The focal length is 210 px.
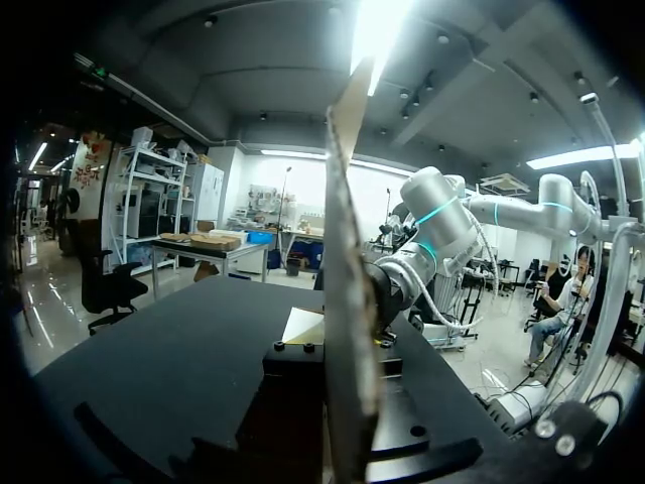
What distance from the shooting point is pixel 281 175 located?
4.624 meters

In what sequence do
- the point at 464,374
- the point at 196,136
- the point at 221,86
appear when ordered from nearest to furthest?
the point at 464,374, the point at 221,86, the point at 196,136

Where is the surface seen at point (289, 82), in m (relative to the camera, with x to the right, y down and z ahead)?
(-0.679, -2.699, 2.584)

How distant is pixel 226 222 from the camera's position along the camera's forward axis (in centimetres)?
416.8

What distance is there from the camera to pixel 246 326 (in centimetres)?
42.8

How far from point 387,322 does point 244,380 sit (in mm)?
242

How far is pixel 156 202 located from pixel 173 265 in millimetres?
1087

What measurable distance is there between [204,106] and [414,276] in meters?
4.049

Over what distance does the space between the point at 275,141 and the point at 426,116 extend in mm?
3032

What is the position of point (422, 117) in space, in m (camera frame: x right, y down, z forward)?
(1.418, -2.060, 2.619)

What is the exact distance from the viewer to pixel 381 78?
2.277 m

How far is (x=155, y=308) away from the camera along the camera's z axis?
37.6 centimetres

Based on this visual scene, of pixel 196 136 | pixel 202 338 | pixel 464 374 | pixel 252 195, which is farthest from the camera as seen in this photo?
pixel 252 195

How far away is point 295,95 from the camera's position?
2992mm

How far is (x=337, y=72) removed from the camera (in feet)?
7.479

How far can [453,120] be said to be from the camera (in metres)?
2.863

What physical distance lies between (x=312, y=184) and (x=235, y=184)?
1793 millimetres

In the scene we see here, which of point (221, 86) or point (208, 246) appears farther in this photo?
point (221, 86)

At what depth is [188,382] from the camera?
0.692ft

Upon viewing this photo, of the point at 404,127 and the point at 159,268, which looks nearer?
the point at 159,268

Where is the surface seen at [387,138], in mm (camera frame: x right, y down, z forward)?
(1235, -2460, 4138)

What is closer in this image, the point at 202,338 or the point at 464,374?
the point at 202,338

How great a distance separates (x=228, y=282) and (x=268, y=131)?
433.3cm
